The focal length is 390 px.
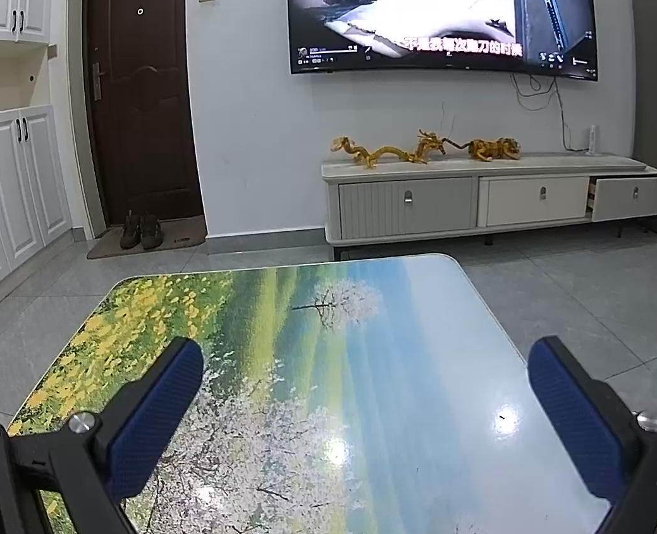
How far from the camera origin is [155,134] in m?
2.21

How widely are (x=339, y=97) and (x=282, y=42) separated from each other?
0.36 metres

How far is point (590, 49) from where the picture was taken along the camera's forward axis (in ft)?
4.58

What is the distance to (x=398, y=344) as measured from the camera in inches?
17.00

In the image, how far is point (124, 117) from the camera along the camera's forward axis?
2156 millimetres

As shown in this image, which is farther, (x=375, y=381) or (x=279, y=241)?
(x=279, y=241)

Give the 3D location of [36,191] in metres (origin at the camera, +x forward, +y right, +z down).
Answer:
(1.822, -1.781, -0.389)

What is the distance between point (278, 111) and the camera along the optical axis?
1.61 m

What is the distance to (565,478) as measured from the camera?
0.23 m

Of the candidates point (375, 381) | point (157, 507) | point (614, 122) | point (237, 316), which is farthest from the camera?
point (614, 122)

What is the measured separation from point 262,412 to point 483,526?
22.1 cm

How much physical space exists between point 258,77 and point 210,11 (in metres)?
0.41

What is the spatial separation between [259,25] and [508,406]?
168.9cm

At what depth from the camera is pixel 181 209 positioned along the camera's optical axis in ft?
7.92

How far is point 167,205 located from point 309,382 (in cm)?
233.1

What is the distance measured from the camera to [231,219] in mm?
1846

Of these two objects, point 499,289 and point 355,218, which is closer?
point 499,289

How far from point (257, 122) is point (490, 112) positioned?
43.09 inches

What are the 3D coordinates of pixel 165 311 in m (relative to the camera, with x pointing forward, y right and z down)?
(0.533, -0.239, 0.069)

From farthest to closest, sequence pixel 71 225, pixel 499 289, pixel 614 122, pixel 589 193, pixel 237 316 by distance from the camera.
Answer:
1. pixel 71 225
2. pixel 614 122
3. pixel 589 193
4. pixel 499 289
5. pixel 237 316

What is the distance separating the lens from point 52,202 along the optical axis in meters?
2.00

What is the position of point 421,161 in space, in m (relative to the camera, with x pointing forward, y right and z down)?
(1.584, 0.396, -0.450)

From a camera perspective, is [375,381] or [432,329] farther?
[432,329]
